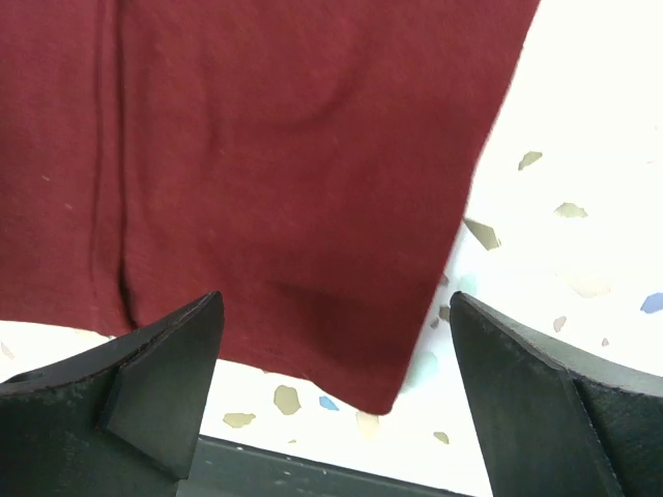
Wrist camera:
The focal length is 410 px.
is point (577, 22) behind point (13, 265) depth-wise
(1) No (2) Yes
1

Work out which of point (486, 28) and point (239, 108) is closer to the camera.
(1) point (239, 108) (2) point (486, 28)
2

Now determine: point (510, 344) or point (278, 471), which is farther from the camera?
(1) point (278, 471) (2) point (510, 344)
1

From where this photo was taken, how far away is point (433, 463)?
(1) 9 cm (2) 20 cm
2

